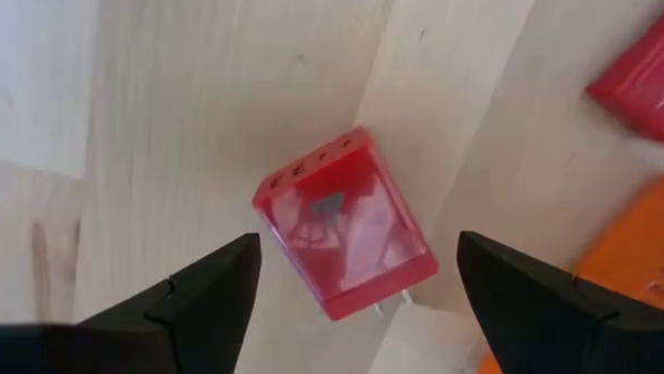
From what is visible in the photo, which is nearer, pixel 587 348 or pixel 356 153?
pixel 587 348

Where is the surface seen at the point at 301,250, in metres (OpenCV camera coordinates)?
(-0.010, 0.020, 0.113)

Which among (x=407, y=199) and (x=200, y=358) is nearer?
(x=200, y=358)

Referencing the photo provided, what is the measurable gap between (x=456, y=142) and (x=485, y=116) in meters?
0.014

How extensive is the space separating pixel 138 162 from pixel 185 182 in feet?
0.061

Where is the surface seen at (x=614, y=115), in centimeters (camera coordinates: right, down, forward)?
(10.6, -2.7, 13.3)

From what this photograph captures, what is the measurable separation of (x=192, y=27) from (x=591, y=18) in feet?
0.452

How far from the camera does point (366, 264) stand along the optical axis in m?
0.114

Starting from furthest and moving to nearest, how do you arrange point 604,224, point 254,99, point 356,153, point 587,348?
1. point 604,224
2. point 254,99
3. point 356,153
4. point 587,348

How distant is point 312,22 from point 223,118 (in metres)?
0.046

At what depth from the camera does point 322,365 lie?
170 millimetres

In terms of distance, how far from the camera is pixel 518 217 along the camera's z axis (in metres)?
0.149

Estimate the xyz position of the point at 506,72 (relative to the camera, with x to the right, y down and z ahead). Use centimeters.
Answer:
(6.3, -4.2, 12.9)

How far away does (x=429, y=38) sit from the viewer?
4.90 inches

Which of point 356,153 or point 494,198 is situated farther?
point 494,198

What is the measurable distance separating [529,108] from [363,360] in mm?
132

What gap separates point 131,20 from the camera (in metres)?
0.118

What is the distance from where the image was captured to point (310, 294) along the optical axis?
156 mm

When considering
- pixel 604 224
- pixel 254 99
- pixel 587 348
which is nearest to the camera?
pixel 587 348

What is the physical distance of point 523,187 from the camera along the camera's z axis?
14.4 centimetres

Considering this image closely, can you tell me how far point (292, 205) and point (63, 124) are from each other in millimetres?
92

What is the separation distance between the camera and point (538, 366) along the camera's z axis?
73 mm

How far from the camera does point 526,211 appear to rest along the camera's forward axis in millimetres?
148
